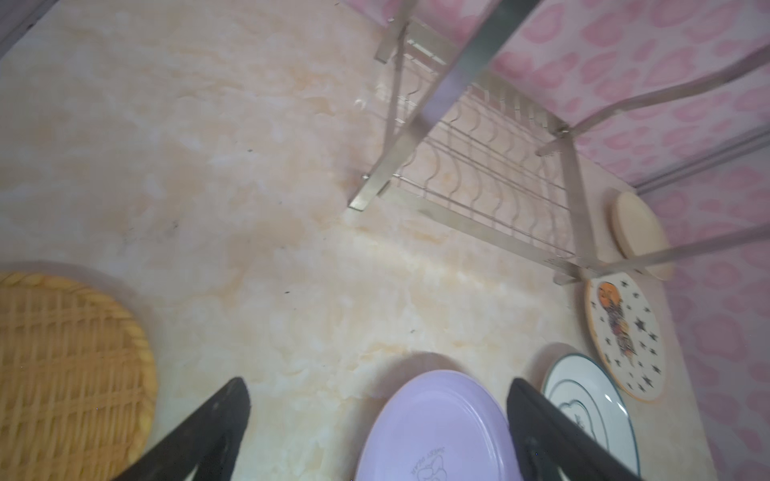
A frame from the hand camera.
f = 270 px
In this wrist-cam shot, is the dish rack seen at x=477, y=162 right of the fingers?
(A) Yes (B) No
(A)
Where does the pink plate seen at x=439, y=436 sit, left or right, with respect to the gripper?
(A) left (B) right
(B)
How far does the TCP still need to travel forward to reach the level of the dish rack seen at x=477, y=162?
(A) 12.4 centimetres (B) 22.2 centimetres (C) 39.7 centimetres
(C)
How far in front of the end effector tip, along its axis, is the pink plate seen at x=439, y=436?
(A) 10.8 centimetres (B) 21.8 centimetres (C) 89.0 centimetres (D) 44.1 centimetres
(A)
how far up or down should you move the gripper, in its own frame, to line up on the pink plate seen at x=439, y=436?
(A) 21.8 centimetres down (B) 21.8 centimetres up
(A)
